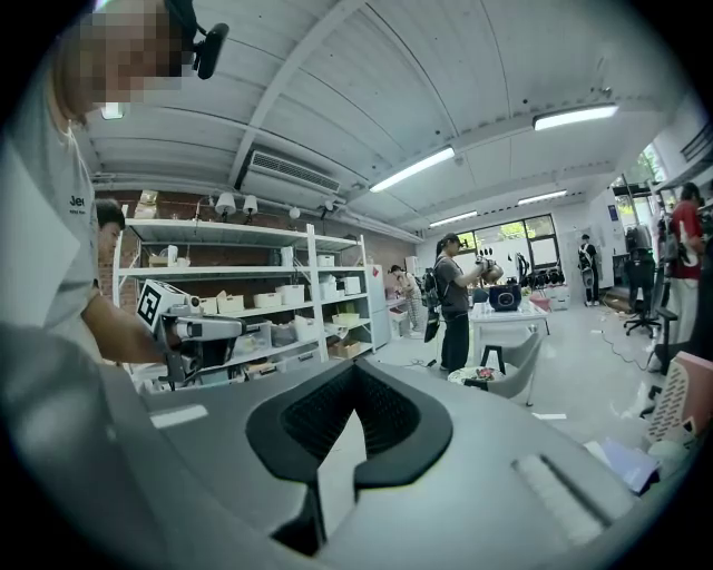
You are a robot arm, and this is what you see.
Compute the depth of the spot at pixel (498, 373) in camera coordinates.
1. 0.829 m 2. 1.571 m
1.
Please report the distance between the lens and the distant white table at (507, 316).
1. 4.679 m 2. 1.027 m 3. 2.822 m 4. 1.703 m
2.
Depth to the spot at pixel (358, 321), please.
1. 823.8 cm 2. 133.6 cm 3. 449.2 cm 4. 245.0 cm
4.
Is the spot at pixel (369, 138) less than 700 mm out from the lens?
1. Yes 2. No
2.
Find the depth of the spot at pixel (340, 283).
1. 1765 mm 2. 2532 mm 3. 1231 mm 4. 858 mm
2.
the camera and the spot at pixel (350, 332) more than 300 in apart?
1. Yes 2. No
2.
